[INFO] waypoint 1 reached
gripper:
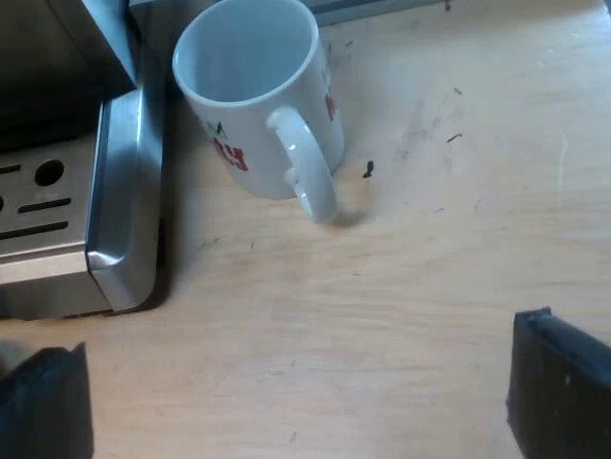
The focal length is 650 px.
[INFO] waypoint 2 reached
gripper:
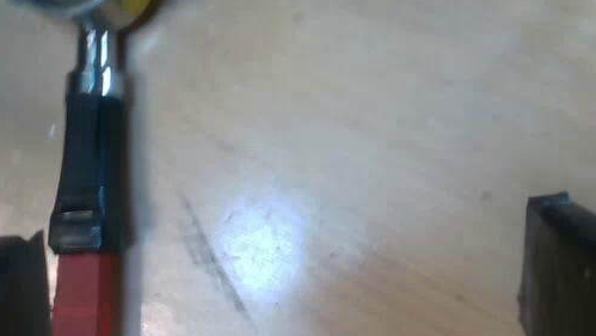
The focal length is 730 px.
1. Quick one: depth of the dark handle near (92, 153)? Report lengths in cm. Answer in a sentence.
The distance between the lens and the dark handle near (92, 153) is 32.0 centimeters.
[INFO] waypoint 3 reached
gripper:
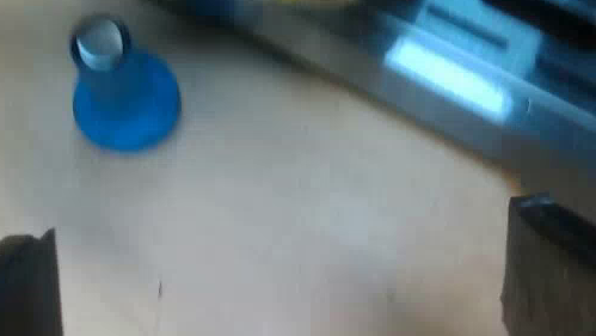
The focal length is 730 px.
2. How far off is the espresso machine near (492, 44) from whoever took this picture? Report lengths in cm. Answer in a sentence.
From the lens, the espresso machine near (492, 44) is about 30.5 centimeters away.
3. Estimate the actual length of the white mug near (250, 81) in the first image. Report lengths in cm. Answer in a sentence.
The length of the white mug near (250, 81) in the first image is about 13.4 centimeters.
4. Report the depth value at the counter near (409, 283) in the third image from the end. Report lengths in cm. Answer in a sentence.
The z-distance from the camera to the counter near (409, 283) in the third image from the end is 36.2 centimeters.
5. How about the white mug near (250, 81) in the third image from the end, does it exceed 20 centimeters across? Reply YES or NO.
NO
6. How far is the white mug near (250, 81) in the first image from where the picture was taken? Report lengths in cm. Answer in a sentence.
The camera's distance to the white mug near (250, 81) in the first image comes out to 40.9 centimeters.
